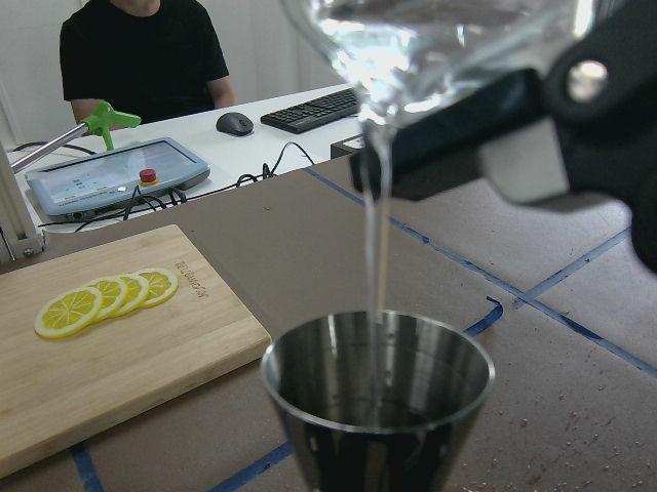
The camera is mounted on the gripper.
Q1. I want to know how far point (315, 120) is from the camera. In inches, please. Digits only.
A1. 47.6

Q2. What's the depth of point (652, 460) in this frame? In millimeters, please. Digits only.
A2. 323

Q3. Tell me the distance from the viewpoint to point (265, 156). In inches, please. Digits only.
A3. 41.5

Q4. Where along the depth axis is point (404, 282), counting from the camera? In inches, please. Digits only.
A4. 19.5

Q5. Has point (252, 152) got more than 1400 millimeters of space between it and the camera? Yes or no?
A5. No

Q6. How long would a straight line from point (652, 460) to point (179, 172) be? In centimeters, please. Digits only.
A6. 82.9

